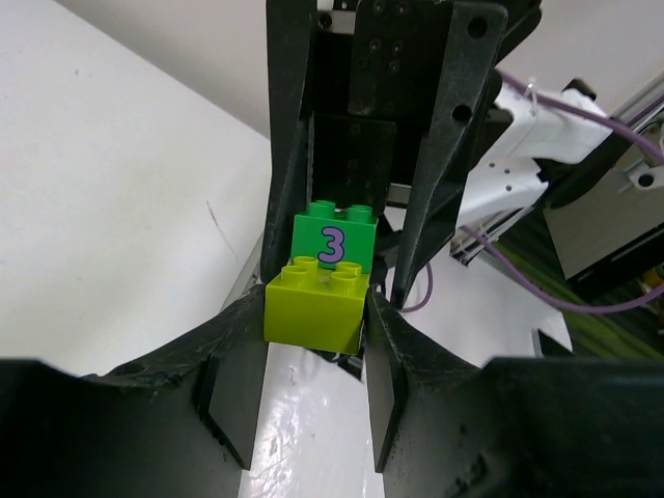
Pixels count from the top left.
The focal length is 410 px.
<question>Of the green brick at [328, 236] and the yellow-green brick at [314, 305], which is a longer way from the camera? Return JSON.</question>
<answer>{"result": "green brick"}</answer>
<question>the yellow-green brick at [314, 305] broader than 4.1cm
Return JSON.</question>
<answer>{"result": false}</answer>
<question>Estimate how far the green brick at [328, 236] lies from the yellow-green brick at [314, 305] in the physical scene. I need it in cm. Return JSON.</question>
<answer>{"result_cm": 3.6}</answer>
